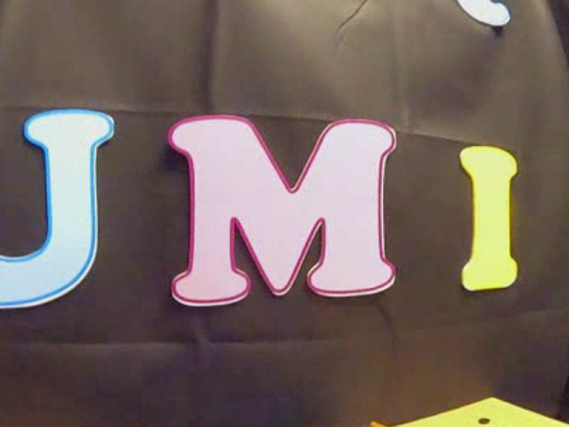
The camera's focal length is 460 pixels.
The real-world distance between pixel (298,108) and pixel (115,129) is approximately 0.280 metres.
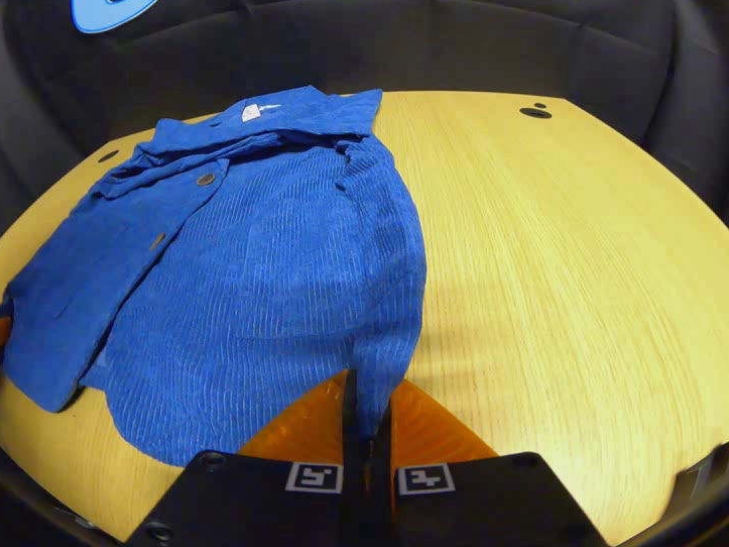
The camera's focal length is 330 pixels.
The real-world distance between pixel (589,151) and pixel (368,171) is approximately 0.302 metres.
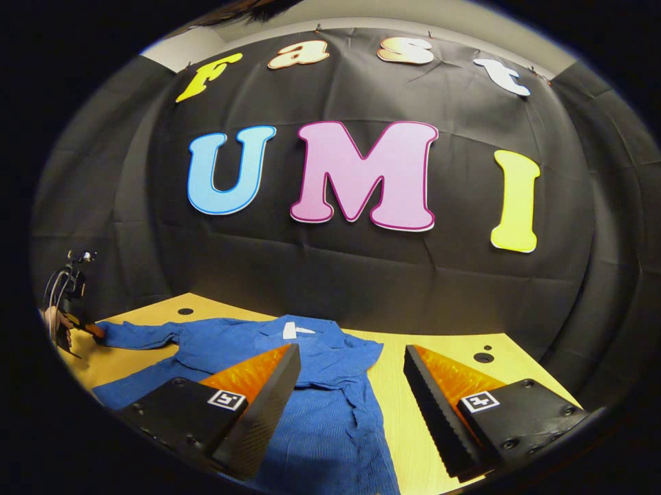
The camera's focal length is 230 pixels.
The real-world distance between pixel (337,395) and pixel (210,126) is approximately 0.875 metres.
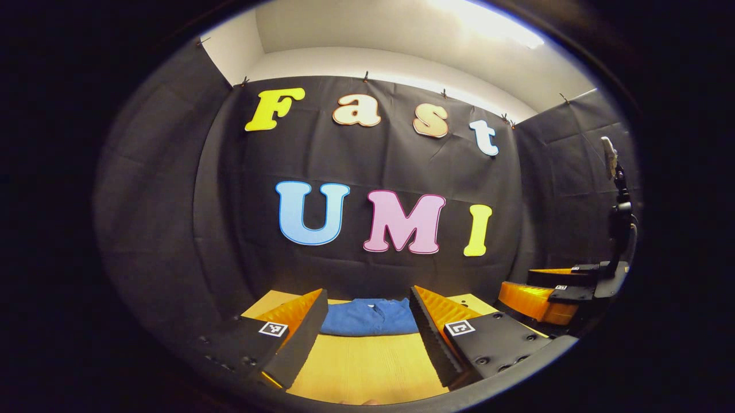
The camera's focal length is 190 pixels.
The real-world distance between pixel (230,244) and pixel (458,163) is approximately 1.241 metres.
